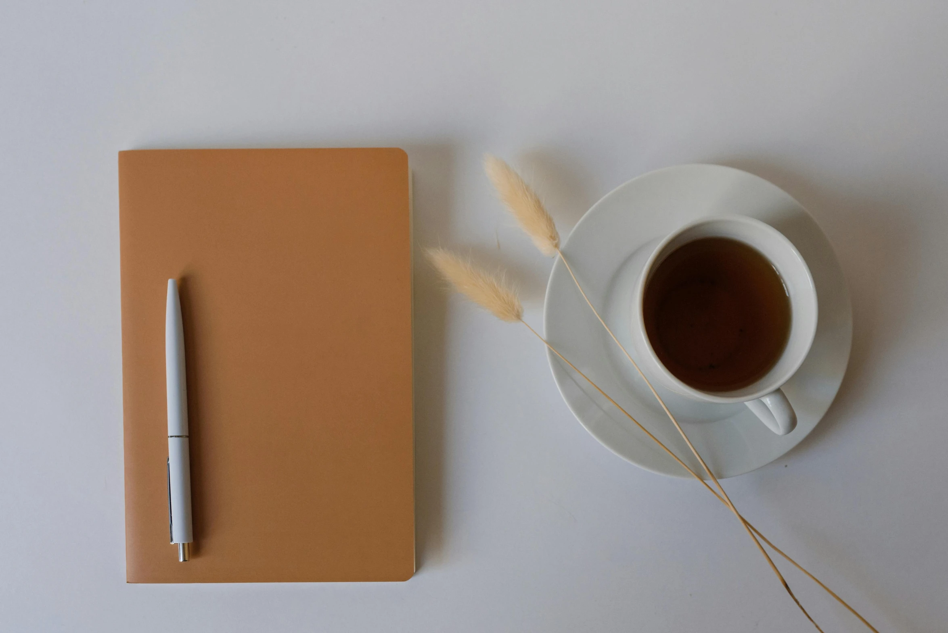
The estimate for the length of the closed notebook seen at (270, 361) is 217 mm.
Of the two objects, the pen barrel seen at (174, 363) and the white pen, the larger is the white pen.
Width-wise, the closed notebook seen at (270, 361) comes in at 146 mm.
